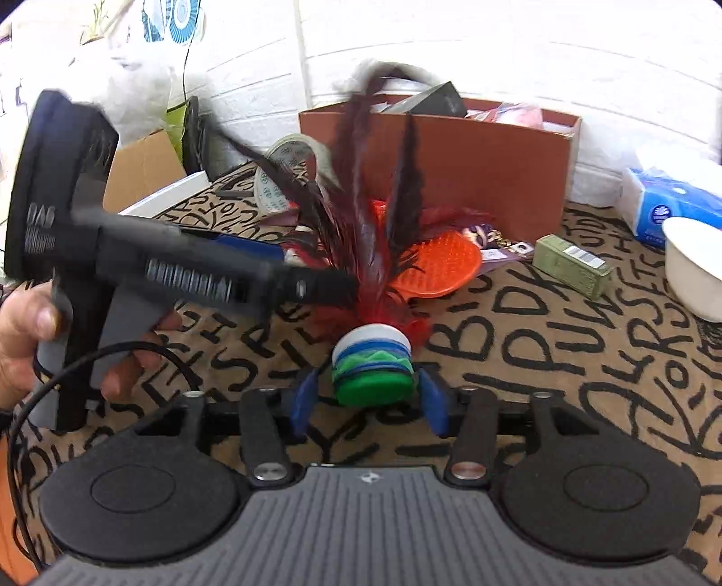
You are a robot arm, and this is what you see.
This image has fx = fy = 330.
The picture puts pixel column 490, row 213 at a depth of 10.6 in.
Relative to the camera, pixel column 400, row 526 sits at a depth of 1.7 in.
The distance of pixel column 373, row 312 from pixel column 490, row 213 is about 6.2 in.
